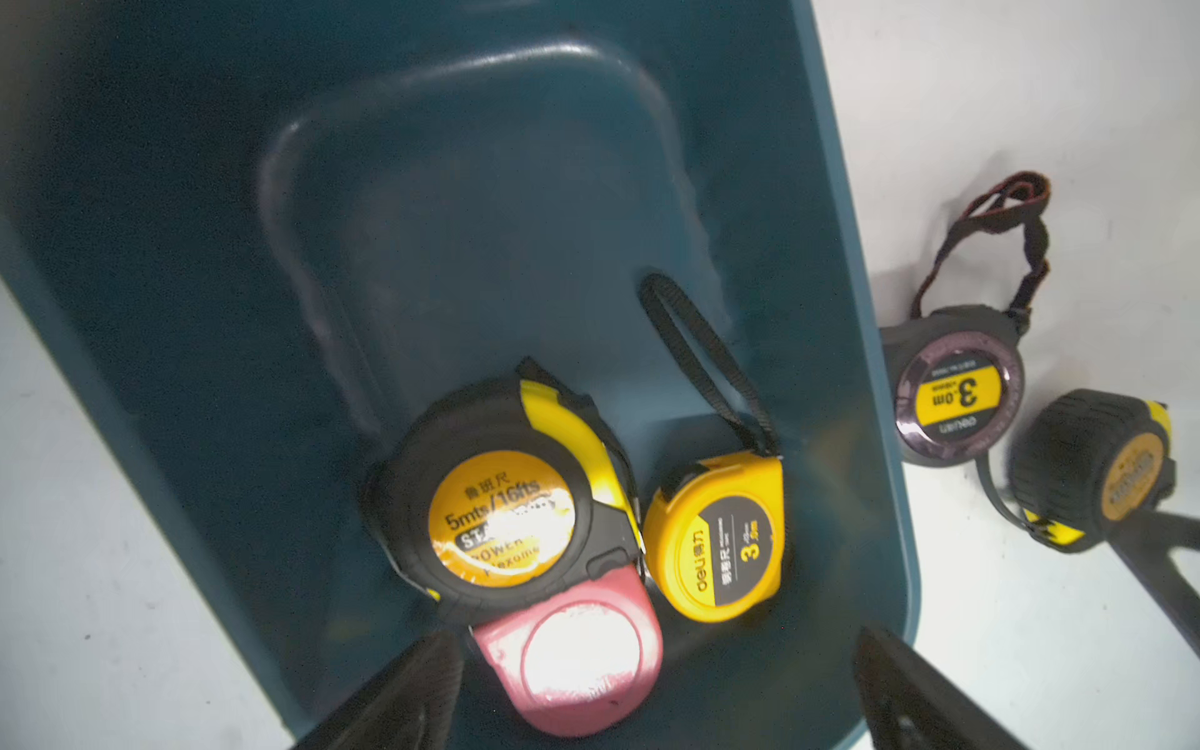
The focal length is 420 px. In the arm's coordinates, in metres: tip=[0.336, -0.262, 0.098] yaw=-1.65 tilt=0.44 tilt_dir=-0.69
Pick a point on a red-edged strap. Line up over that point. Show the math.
Red-edged strap: pixel (1027, 189)
Going straight down, the gripper lands at: (581, 525)
Error right in the picture ~ 0.207 m
Error up in the picture ~ 0.125 m
Picture right, in the arm's axes = (cos(yaw), sin(yaw)) = (cos(-1.65), sin(-1.65)) = (-0.079, -0.997)
Picture up, in the arm's axes = (-sin(yaw), cos(yaw)) = (0.997, -0.079)
Move = error right * picture right + error up * picture up = 0.207 * (-0.079, -0.997) + 0.125 * (0.997, -0.079) = (0.108, -0.216) m
Target = tip + move = (0.336, -0.262) + (0.108, -0.216) = (0.444, -0.478) m
Distance to move = sqrt(0.108**2 + (-0.216)**2) = 0.241 m
Lined up before the move (within 0.02 m)? 0.241 >= 0.02, so no
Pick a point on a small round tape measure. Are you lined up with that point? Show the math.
Small round tape measure: pixel (497, 506)
Going straight down, the gripper lands at: (581, 525)
Error right in the picture ~ -0.028 m
Error up in the picture ~ 0.009 m
Picture right, in the arm's axes = (cos(yaw), sin(yaw)) = (cos(-1.65), sin(-1.65)) = (-0.079, -0.997)
Picture up, in the arm's axes = (-sin(yaw), cos(yaw)) = (0.997, -0.079)
Move = error right * picture right + error up * picture up = -0.028 * (-0.079, -0.997) + 0.009 * (0.997, -0.079) = (0.011, 0.027) m
Target = tip + move = (0.336, -0.262) + (0.011, 0.027) = (0.347, -0.235) m
Distance to move = sqrt(0.011**2 + 0.027**2) = 0.029 m
Lined up (within 0.02 m)? 0.029 >= 0.02, so no
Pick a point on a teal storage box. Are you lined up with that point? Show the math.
Teal storage box: pixel (331, 204)
Going straight down, the gripper lands at: (581, 525)
Error right in the picture ~ -0.078 m
Error up in the picture ~ 0.103 m
Picture right, in the arm's axes = (cos(yaw), sin(yaw)) = (cos(-1.65), sin(-1.65)) = (-0.079, -0.997)
Picture up, in the arm's axes = (-sin(yaw), cos(yaw)) = (0.997, -0.079)
Move = error right * picture right + error up * picture up = -0.078 * (-0.079, -0.997) + 0.103 * (0.997, -0.079) = (0.109, 0.070) m
Target = tip + move = (0.336, -0.262) + (0.109, 0.070) = (0.445, -0.192) m
Distance to move = sqrt(0.109**2 + 0.070**2) = 0.130 m
Lined up (within 0.02 m)? 0.130 >= 0.02, so no
